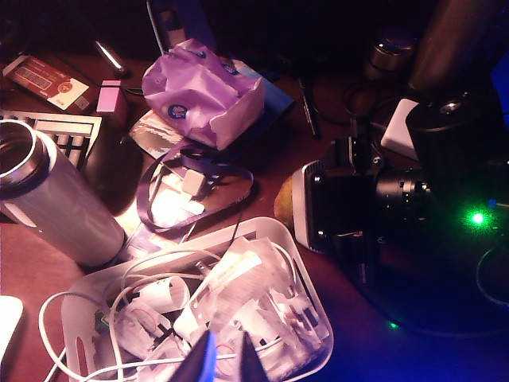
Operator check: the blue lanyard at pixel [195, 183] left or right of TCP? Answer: Left.
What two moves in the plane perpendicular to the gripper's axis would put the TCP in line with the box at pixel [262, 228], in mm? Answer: Right: 8 mm, down: 136 mm.
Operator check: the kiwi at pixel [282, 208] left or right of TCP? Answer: Right.
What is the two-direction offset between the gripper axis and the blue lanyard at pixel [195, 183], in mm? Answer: Left: 78 mm, down: 134 mm.
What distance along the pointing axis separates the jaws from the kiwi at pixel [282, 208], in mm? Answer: ~288 mm.
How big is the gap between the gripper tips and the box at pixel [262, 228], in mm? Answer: ~282 mm.
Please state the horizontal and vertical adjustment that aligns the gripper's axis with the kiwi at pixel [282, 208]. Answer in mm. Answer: Right: 31 mm, down: 138 mm.
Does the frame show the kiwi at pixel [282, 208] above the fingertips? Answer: Yes.
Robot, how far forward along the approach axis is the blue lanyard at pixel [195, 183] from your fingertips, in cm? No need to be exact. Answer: ~34 cm.
